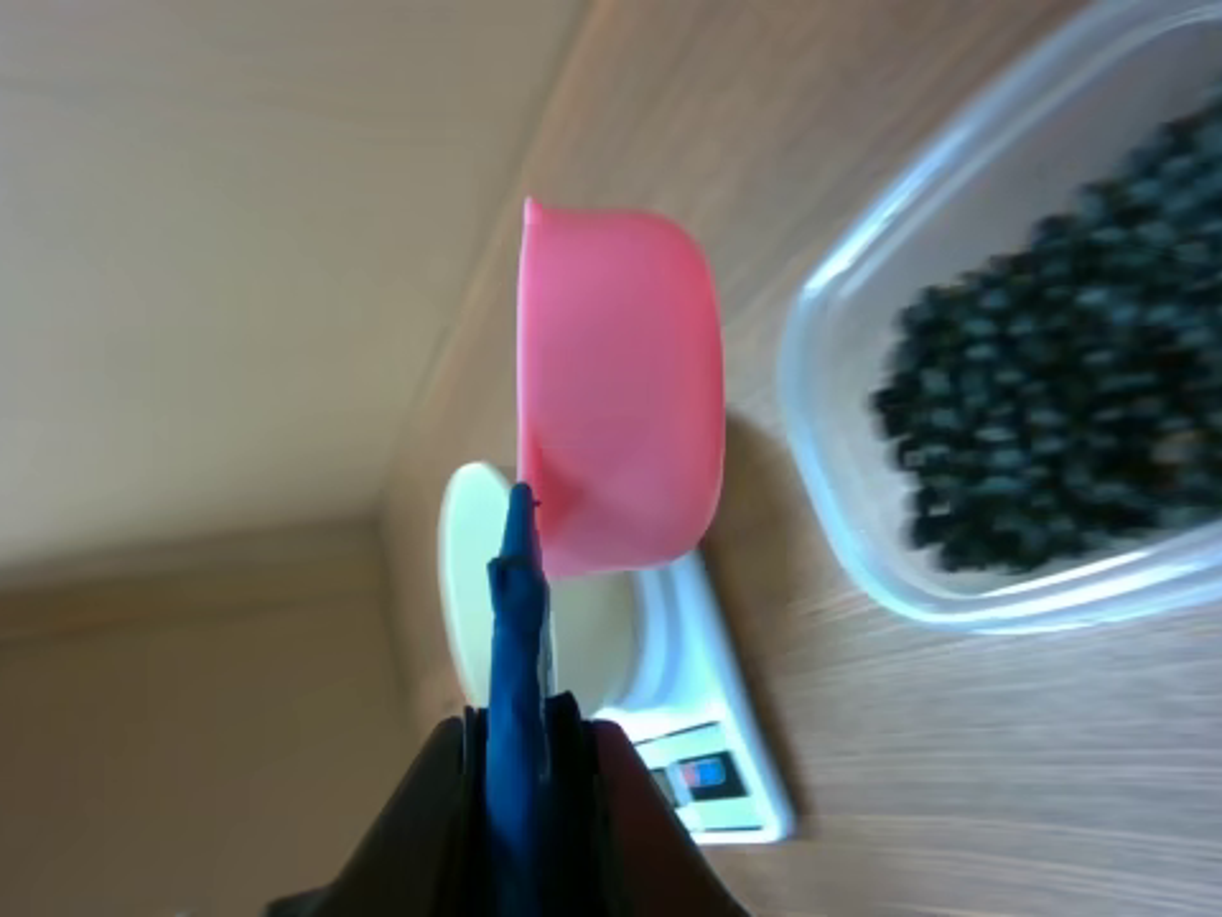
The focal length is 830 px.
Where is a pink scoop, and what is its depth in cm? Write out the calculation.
Pixel: (619, 301)
Edges: (619, 212), (619, 569)
Apparent size = 569 - 212 = 357 px
Real size ≈ 6.5 cm
Distance from the camera = focal length * real size / apparent size = 830 * 6.5 / 357 = 15.1 cm
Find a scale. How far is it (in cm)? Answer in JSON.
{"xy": [647, 671], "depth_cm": 44.7}
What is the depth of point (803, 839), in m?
0.402
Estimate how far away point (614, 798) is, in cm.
7.1
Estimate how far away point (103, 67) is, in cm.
46.5
